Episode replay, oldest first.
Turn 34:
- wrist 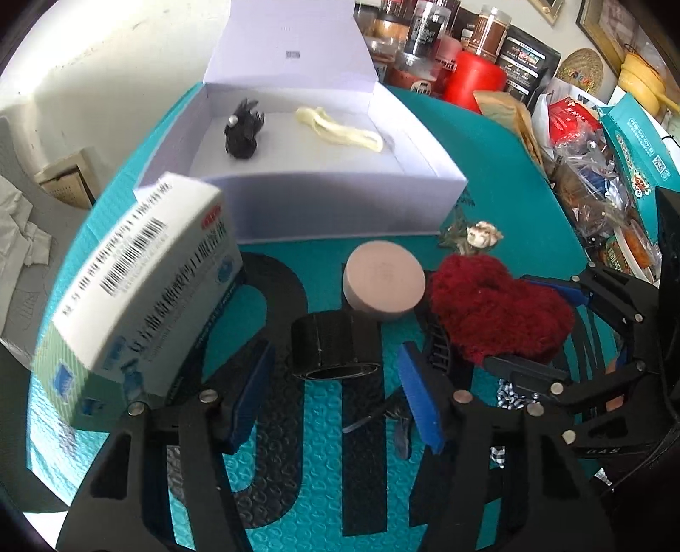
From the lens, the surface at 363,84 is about 27.8 centimetres away.
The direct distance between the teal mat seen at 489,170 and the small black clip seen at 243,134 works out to 31.9 centimetres.
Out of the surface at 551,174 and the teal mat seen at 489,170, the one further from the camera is the surface at 551,174.
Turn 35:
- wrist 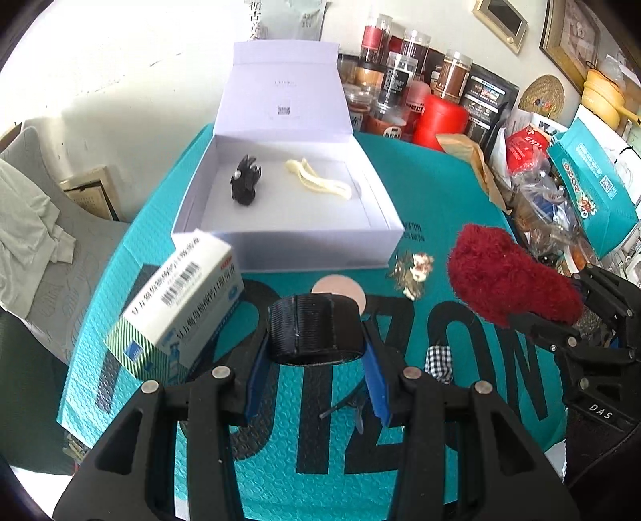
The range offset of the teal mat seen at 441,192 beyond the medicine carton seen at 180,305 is 25.5 centimetres.
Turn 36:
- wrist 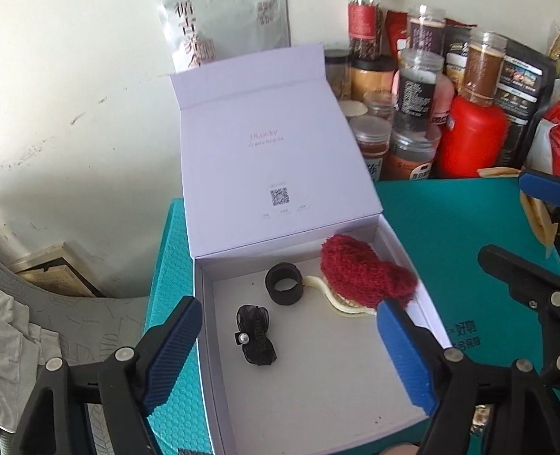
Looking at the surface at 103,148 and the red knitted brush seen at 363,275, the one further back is the surface at 103,148.
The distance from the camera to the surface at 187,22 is 29.6 centimetres.
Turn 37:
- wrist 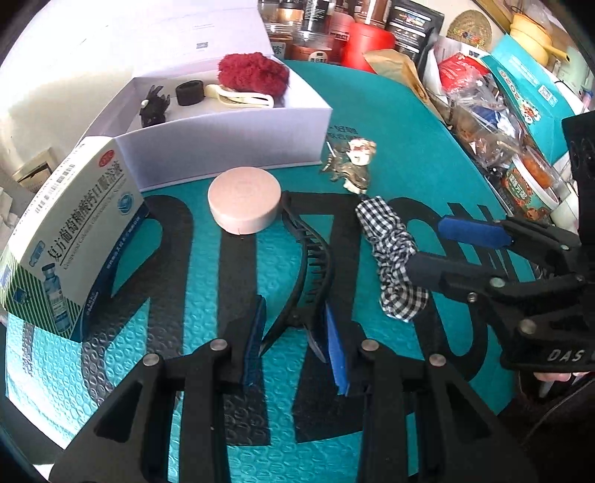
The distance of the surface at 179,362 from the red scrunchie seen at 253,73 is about 28.1 centimetres.
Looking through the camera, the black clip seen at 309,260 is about 15.1 centimetres away.
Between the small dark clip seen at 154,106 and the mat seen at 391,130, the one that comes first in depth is the small dark clip.
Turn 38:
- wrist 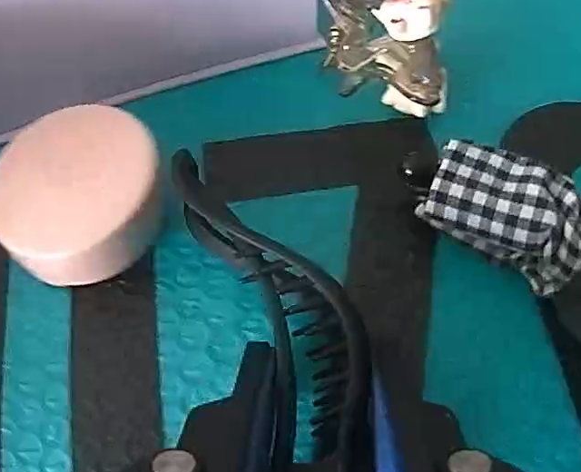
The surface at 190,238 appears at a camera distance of 15.5 centimetres.
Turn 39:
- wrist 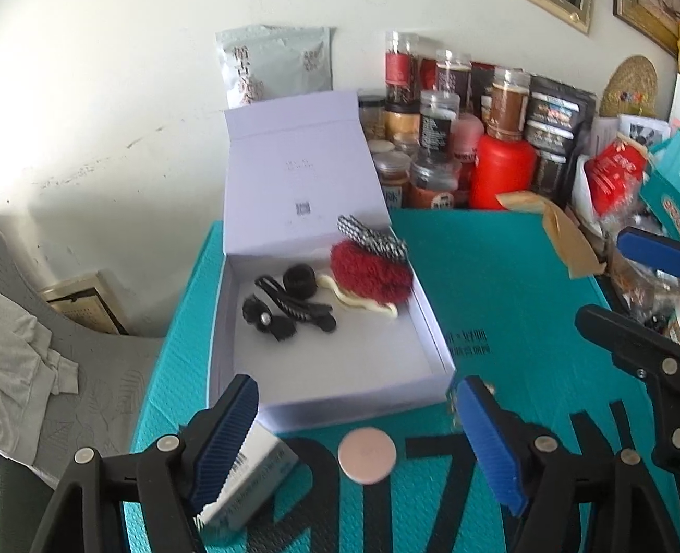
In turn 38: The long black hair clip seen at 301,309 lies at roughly 13.4 centimetres from the camera.
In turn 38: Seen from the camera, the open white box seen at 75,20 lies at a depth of 15.1 centimetres.
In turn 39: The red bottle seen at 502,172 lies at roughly 44.6 centimetres from the camera.
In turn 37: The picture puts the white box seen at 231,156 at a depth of 17.4 centimetres.
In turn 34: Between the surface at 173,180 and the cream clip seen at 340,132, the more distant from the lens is the cream clip seen at 340,132.
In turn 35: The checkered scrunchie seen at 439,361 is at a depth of 19.2 centimetres.
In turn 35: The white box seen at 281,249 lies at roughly 23.1 centimetres from the camera.
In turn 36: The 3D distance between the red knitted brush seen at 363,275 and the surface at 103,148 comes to 50.2 centimetres.
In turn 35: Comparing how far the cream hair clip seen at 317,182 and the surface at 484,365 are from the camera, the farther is the cream hair clip seen at 317,182.
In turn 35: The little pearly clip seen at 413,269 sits 23.4 centimetres from the camera.
